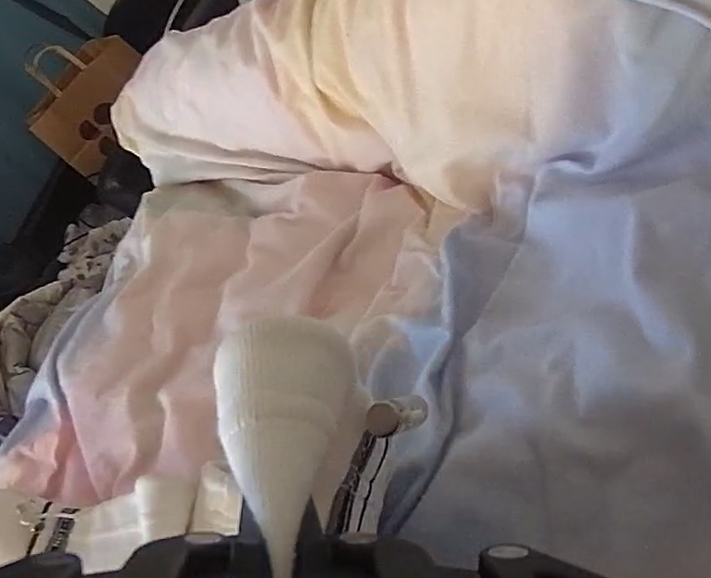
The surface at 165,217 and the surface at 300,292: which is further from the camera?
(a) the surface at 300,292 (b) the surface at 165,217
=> (b) the surface at 165,217
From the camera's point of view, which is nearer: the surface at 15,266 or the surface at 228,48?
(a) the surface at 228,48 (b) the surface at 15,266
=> (a) the surface at 228,48
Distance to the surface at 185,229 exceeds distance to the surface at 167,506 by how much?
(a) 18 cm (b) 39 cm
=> (a) 18 cm
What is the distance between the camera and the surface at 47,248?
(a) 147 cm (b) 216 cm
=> (a) 147 cm
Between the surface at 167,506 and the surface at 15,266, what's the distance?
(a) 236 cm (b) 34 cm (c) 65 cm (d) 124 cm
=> (d) 124 cm
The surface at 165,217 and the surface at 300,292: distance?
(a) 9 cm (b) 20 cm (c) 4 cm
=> (b) 20 cm
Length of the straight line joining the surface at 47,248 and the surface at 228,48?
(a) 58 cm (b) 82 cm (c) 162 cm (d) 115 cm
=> (d) 115 cm
